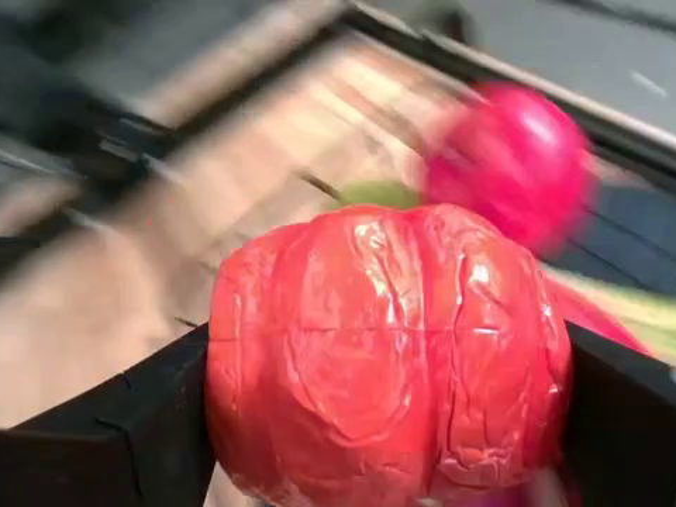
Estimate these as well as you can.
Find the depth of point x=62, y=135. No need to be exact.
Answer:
50 centimetres
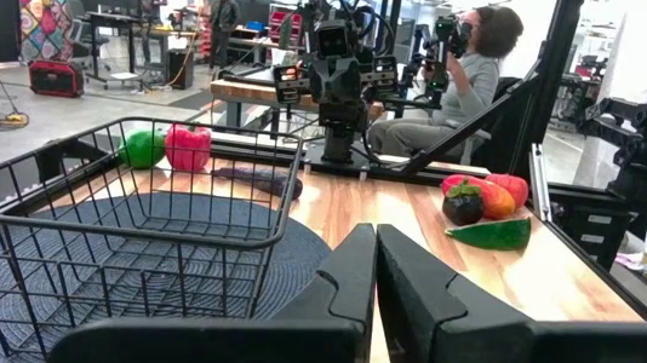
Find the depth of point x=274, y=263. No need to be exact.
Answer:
46 centimetres
